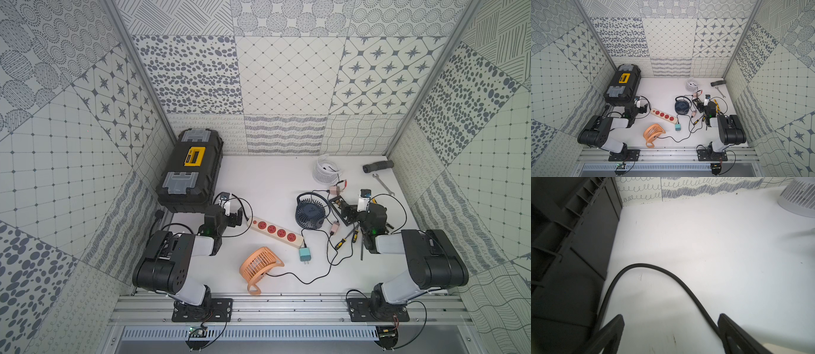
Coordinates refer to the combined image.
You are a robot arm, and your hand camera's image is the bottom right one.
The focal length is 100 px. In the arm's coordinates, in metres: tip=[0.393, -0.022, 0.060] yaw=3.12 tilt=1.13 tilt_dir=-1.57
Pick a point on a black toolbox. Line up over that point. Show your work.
Black toolbox: pixel (569, 253)
Where the gripper would land: (673, 327)
Gap right in the picture ≈ -0.110 m
Gap up in the picture ≈ 0.057 m
Picture right, in the arm's axes = (cos(yaw), sin(yaw)) = (cos(3.12), sin(3.12)) = (-1.000, 0.022)
Picture up, in the arm's axes = (-sin(yaw), cos(yaw)) = (-0.022, -1.000)
Move = gap right × picture right + gap up × picture up = -0.110 × (-1.000, 0.022) + 0.057 × (-0.022, -1.000) = (0.109, -0.059) m
New position = tip + move = (0.393, -0.022) + (0.109, -0.059) = (0.502, -0.081) m
Distance to move = √(0.109² + (-0.059)²) = 0.124 m
Lined up before moving (within 0.02 m)? 0.124 ≥ 0.02, so no
